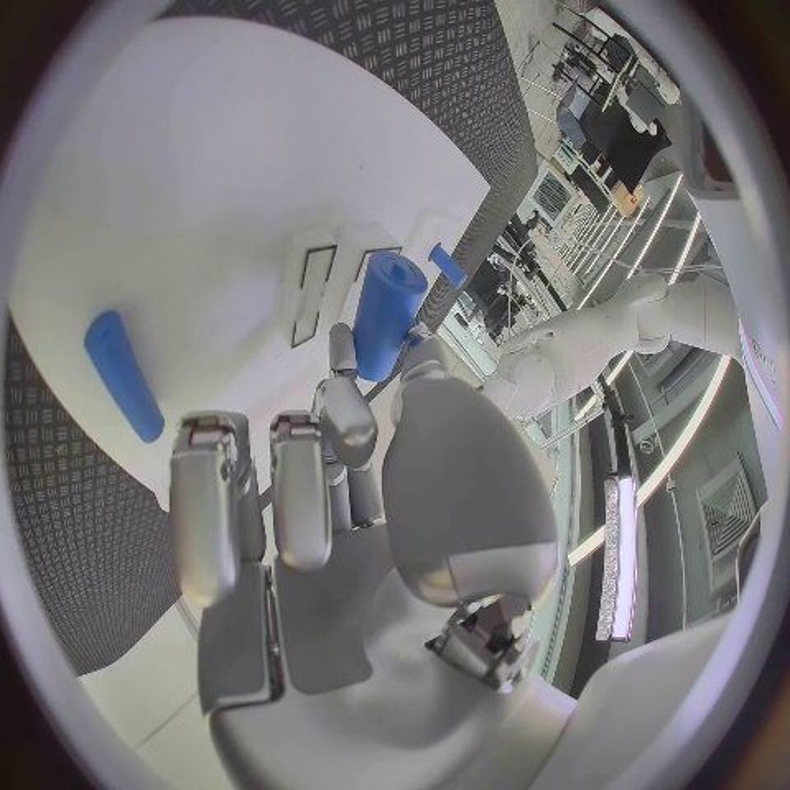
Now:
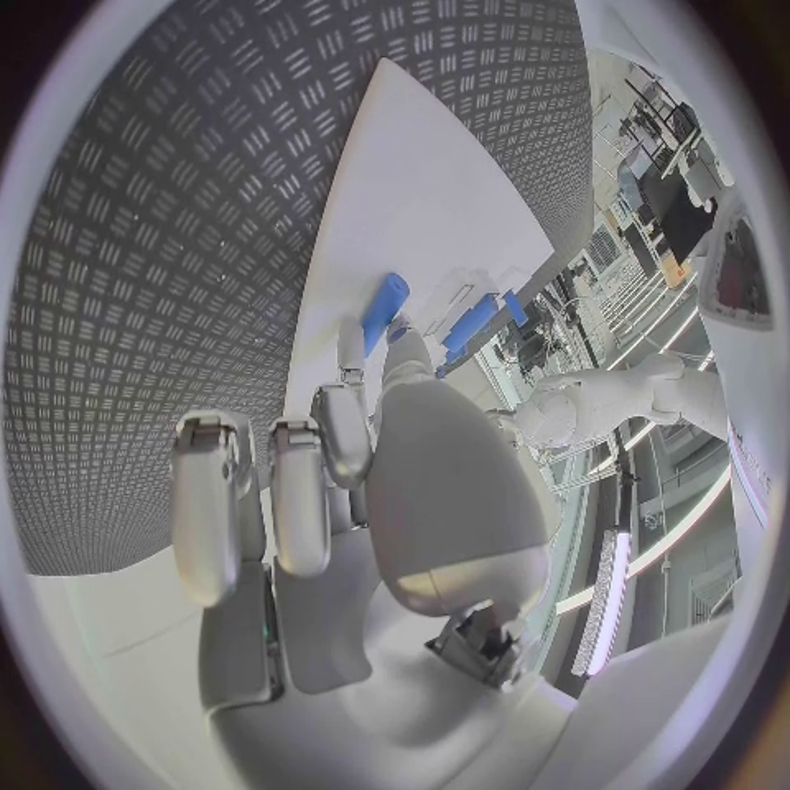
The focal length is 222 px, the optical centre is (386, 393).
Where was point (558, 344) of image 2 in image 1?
[523, 300]
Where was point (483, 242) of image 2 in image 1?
[335, 175]
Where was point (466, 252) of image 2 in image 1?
[306, 200]
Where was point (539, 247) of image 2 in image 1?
[464, 180]
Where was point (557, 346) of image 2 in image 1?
[522, 302]
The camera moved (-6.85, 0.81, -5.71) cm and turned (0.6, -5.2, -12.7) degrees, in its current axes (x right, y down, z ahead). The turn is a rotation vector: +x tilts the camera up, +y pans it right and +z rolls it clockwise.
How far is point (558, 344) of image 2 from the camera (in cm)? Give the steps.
In image 1: (523, 300)
Lens distortion: too large to triangulate
Estimated depth ≈ 129.5 cm
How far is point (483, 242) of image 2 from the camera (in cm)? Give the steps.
In image 1: (335, 175)
Lens distortion: too large to triangulate
Estimated depth ≈ 13.9 cm
